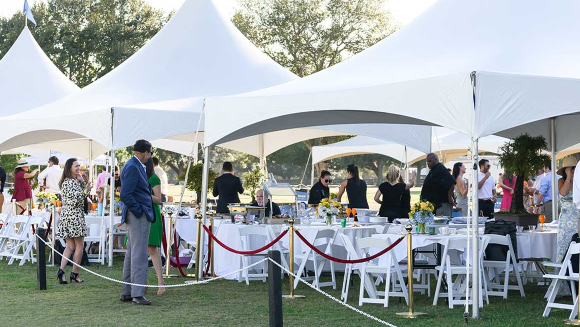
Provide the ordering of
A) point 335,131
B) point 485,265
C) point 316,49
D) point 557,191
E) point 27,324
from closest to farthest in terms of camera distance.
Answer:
point 27,324, point 485,265, point 557,191, point 335,131, point 316,49

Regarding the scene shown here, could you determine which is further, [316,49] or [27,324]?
[316,49]

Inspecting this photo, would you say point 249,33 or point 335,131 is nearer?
point 335,131

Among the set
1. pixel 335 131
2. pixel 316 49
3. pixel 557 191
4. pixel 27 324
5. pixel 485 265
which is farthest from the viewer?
pixel 316 49

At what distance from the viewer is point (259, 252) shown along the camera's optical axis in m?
9.31

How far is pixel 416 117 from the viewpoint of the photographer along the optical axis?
8.55m

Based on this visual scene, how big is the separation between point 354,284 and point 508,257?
211 centimetres

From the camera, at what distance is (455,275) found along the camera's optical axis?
10.8m

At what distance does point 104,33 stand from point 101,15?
3.82ft

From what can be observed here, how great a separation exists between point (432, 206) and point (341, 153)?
17.2 m

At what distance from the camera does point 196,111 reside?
1348 cm

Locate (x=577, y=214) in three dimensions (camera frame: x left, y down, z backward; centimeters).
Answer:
(-254, 45, -829)

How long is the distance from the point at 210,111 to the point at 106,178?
3.47 meters

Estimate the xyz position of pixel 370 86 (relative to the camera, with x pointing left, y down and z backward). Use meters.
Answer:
(-0.77, -0.74, -9.00)

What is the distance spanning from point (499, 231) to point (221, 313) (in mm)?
3037

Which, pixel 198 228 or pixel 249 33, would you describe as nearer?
pixel 198 228

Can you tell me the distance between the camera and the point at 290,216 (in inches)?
488

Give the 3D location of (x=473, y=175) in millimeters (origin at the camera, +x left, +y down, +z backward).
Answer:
(-1572, 104, -8032)

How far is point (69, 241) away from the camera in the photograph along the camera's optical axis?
37.6ft

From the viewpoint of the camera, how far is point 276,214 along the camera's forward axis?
13076 mm

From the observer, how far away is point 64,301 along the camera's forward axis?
32.2 feet

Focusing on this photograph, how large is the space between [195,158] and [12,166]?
24559 millimetres

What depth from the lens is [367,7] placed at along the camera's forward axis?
131 ft
